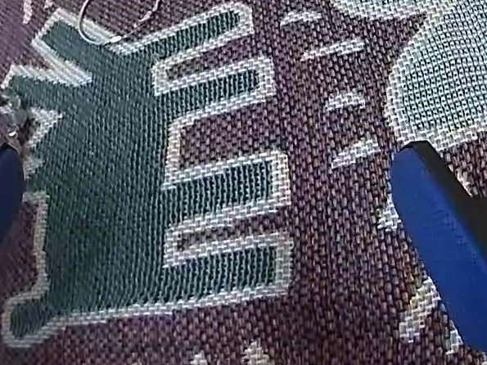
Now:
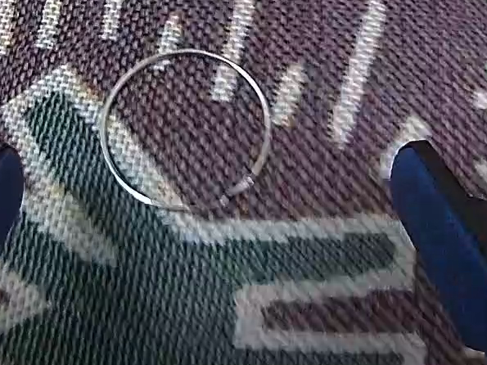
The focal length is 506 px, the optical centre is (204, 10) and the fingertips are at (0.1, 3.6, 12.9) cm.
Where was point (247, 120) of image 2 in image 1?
out of view
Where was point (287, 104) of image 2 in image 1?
out of view
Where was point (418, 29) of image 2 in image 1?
out of view
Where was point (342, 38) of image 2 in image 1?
out of view
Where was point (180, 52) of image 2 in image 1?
out of view
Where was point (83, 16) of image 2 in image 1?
out of view
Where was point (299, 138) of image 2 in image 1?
out of view
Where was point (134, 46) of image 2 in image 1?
out of view
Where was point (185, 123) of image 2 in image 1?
[119, 5]
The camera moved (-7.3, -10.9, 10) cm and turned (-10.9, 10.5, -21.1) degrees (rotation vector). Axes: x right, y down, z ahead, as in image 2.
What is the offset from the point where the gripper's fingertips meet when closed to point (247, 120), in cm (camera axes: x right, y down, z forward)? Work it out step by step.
In image 1: out of view, so can't triangulate
Depth by eye ≈ 14.6 cm
Right of the camera = (x − centre x) × depth / focal length = (247 − 204) × 14.6 / 506 = 1.2 cm
Down from the camera = (y − centre y) × depth / focal length = (120 − 10) × 14.6 / 506 = 3.2 cm
From the fingertips = (right, down, depth) − fingertips = (1.2, 3.2, 14.6) − (0.1, 3.6, 12.9) = (1.1, -0.4, 1.7) cm
Is that point where the fingertips would close? no
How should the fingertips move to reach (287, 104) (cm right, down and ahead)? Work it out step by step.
In image 1: out of view, so can't triangulate
Depth by eye ≈ 14.8 cm
Right of the camera = (x − centre x) × depth / focal length = (287 − 204) × 14.8 / 506 = 2.4 cm
Down from the camera = (y − centre y) × depth / focal length = (104 − 10) × 14.8 / 506 = 2.7 cm
From the fingertips = (right, down, depth) − fingertips = (2.4, 2.7, 14.8) − (0.1, 3.6, 12.9) = (2.3, -0.9, 1.9) cm
Is that point where the fingertips would close? no
